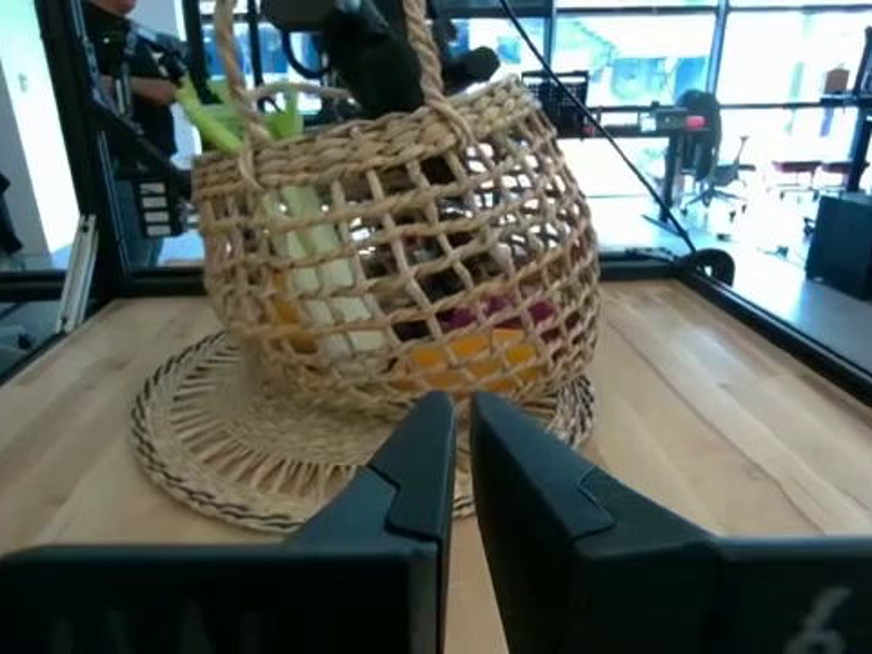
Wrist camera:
Input: find the forward offset of the basket located at (396, 229) from the fingertips along the gripper's pointing direction
Use mm.
Output: 214 mm
Input: gripper has to go left to reach the basket located at (396, 229)? True or false?
Output: True
